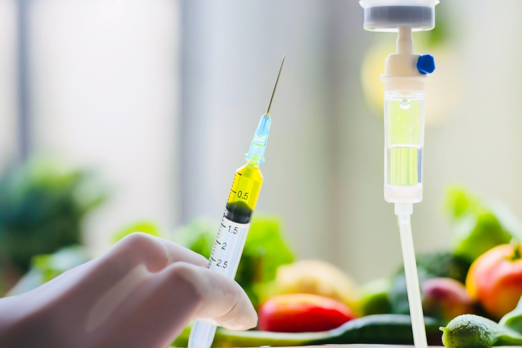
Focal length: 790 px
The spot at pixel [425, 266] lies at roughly 0.516 m from the camera.
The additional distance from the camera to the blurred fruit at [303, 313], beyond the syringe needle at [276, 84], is 0.116 m.
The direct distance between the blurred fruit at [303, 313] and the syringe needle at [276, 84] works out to 0.171 m.
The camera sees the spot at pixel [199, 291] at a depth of 0.319 m.
